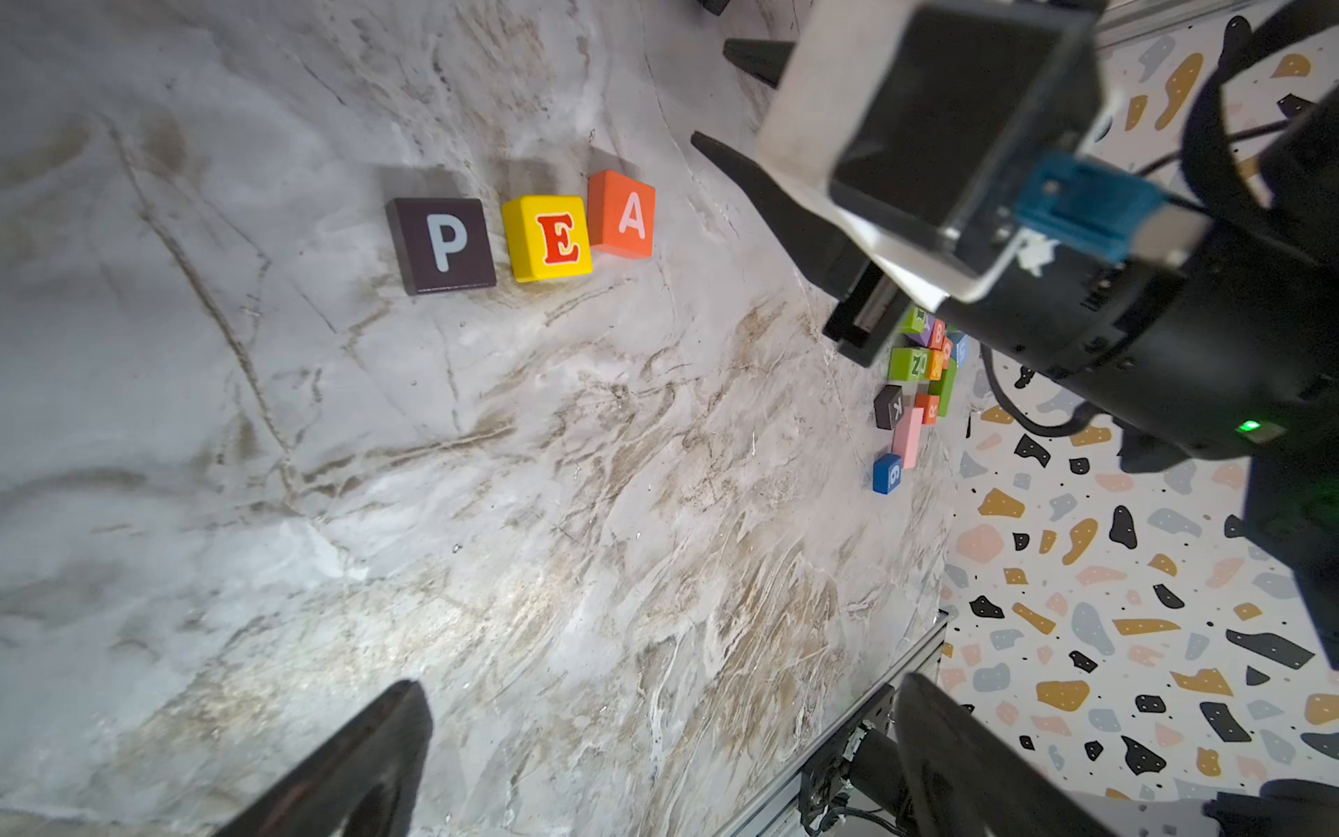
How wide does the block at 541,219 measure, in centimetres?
3.2 centimetres, roughly.
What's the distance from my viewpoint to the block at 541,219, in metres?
The depth is 0.184 metres.
